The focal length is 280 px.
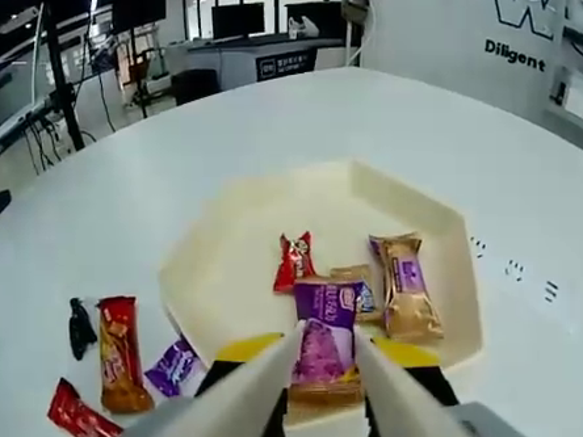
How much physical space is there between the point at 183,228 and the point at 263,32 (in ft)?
8.940

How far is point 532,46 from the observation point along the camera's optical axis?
1.110 meters

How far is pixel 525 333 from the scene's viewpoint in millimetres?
133

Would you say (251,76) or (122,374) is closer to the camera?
(122,374)

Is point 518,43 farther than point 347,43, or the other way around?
point 347,43

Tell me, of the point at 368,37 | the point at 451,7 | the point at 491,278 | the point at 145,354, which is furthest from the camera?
the point at 368,37

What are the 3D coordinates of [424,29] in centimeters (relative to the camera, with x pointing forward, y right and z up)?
(168.6, 105.6, 157.0)

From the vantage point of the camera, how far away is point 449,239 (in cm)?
18.0

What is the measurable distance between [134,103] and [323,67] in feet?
10.335

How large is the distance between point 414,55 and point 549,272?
2.357 meters

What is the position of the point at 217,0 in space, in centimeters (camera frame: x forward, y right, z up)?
(396.5, -157.6, 415.7)

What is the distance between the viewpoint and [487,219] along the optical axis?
22.6cm

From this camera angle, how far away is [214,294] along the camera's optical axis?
0.587ft

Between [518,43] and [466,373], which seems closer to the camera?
[466,373]

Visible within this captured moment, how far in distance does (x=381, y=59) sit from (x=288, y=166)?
2272 mm

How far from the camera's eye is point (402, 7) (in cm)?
163.7

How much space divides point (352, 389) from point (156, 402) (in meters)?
0.114

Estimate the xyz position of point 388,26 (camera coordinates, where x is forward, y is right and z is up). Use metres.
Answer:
(1.795, 0.763, 1.609)

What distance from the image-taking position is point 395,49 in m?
1.900

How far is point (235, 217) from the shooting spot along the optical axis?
8.61 inches

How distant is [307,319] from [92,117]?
4.469m

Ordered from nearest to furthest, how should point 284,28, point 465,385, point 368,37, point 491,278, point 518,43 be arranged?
point 465,385, point 491,278, point 518,43, point 368,37, point 284,28

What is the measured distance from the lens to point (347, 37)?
1.957m
